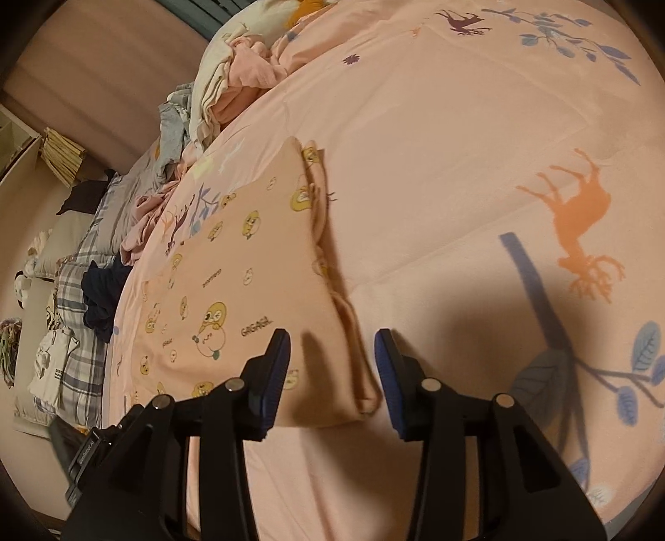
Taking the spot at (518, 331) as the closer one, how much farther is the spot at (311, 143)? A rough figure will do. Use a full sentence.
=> The additional distance from the camera to the spot at (311, 143), beyond the spot at (518, 331), is 6 inches.
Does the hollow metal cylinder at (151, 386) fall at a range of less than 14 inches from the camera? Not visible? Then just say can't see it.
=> can't see it
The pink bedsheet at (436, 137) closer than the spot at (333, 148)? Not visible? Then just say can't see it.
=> Yes.
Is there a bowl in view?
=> No.
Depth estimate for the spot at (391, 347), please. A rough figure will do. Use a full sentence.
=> The spot at (391, 347) has a depth from the camera of 4 inches.
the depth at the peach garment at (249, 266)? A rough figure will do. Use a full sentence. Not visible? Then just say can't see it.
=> Relative to the camera, the peach garment at (249, 266) sits at a depth of 7 inches.
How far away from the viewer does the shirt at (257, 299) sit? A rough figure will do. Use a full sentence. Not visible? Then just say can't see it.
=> From the viewpoint of this photo, the shirt at (257, 299) is 7 inches away.
